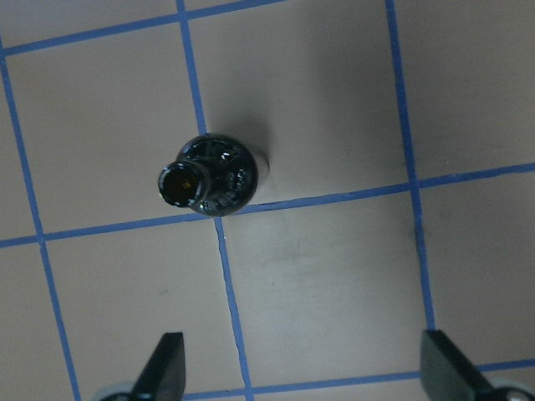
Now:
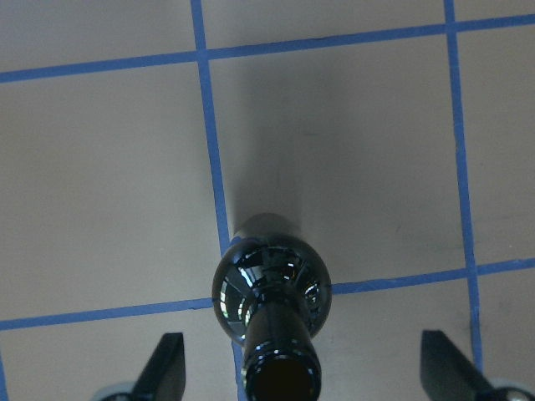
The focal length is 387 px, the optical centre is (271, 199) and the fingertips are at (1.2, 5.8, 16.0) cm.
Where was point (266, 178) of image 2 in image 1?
[238, 113]
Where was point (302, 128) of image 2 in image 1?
[265, 70]
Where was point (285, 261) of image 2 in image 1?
[223, 150]
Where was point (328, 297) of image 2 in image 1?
[253, 180]
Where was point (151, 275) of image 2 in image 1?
[154, 195]
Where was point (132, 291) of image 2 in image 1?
[140, 208]
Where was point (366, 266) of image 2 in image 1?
[323, 182]
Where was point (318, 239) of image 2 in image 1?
[282, 161]
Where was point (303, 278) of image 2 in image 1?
[233, 163]
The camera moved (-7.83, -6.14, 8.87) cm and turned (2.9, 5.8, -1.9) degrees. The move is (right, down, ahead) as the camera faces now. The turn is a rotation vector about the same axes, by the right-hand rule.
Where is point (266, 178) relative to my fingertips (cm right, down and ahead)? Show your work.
Match in image 1: (238, 113)
Lens distortion: small
Without the rotation = (238, 113) rotated by (-2.9, -5.8, 1.9) degrees = (201, 131)
Disparity in x = 201 − 266 = -65 px
Pixels from centre = 201 − 271 = -70 px
Depth = (focal length × move right − pixels from centre × move ahead) / disparity = (387 × (-7.83) − (-70) × 8.87) / (-65) = (-3030.21 − (-620.9)) / (-65) = -2409.31 / (-65) = 37.1 cm
Right of the camera = (x − centre x) × depth / focal length = (266 − 271) × 37.1 / 387 = -0.5 cm
Down from the camera = (y − centre y) × depth / focal length = (178 − 199) × 37.1 / 387 = -2.0 cm
From the fingertips = (right, down, depth) − fingertips = (-0.5, -2.0, 37.1) − (1.2, 5.8, 16.0) = (-1.7, -7.8, 21.1) cm
Between the fingers? no
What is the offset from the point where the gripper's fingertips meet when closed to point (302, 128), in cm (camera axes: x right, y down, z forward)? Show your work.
Match in image 1: (265, 70)
Lens distortion: small
Without the rotation = (265, 70) rotated by (-2.9, -5.8, 1.9) degrees = (230, 90)
Disparity in x = 230 − 302 = -72 px
Pixels from centre = 230 − 271 = -41 px
Depth = (focal length × move right − pixels from centre × move ahead) / disparity = (387 × (-7.83) − (-41) × 8.87) / (-72) = (-3030.21 − (-363.67)) / (-72) = -2666.54 / (-72) = 37.0 cm
Right of the camera = (x − centre x) × depth / focal length = (302 − 271) × 37.0 / 387 = 3.0 cm
Down from the camera = (y − centre y) × depth / focal length = (128 − 199) × 37.0 / 387 = -6.8 cm
From the fingertips = (right, down, depth) − fingertips = (3.0, -6.8, 37.0) − (1.2, 5.8, 16.0) = (1.8, -12.6, 21.0) cm
Between the fingers? no
